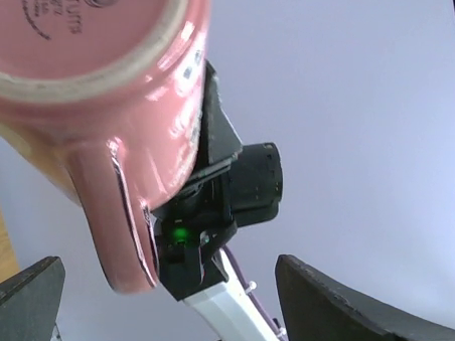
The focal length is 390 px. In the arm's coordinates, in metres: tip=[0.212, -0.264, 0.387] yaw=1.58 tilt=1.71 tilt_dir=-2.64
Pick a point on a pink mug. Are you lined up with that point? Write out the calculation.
Pink mug: pixel (83, 64)
Where the gripper would land if lowered straight down: (134, 273)
Gap right in the picture ≈ -0.074 m
Gap up in the picture ≈ -0.021 m (measured in the arm's xy plane; from this camera angle, the point appears above the landing spot)
Picture right, in the arm's axes = (cos(yaw), sin(yaw)) = (cos(1.58), sin(1.58)) = (-0.009, 1.000)
Picture up, in the arm's axes = (-sin(yaw), cos(yaw)) = (-1.000, -0.009)
Move = gap right × picture right + gap up × picture up = -0.074 × (-0.009, 1.000) + (-0.021) × (-1.000, -0.009) = (0.022, -0.074) m
Goal = tip + move = (0.212, -0.264) + (0.022, -0.074) = (0.234, -0.338) m
Distance to move = √(0.022² + (-0.074)²) = 0.077 m
Lined up (within 0.02 m)? 0.077 ≥ 0.02, so no
